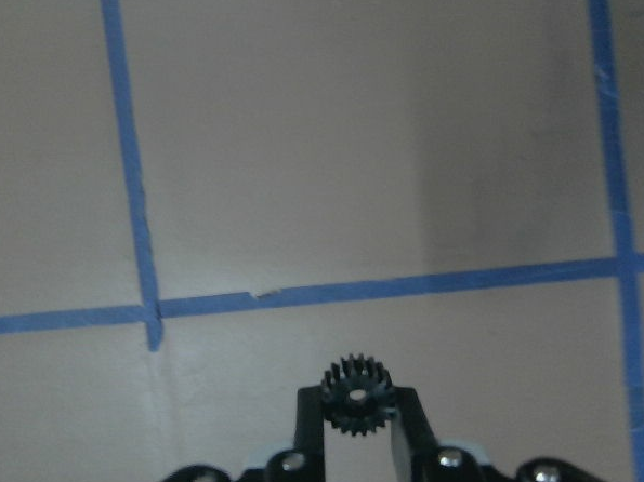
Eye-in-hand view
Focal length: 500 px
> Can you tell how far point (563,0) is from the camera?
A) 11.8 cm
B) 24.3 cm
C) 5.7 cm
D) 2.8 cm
B
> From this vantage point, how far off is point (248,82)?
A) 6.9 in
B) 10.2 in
B
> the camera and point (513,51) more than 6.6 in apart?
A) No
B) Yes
B
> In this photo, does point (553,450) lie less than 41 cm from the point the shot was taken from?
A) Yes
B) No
A
